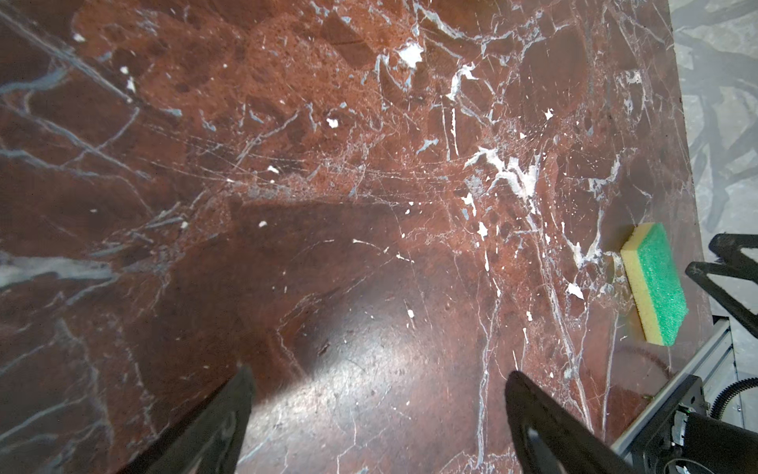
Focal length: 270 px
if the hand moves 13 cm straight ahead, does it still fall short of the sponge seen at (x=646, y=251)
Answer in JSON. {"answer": true}
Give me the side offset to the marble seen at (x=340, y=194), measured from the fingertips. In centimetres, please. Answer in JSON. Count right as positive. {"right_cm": -2.0}
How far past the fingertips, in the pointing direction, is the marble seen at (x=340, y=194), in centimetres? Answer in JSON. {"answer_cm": 7.9}
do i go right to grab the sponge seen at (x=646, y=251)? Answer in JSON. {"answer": true}
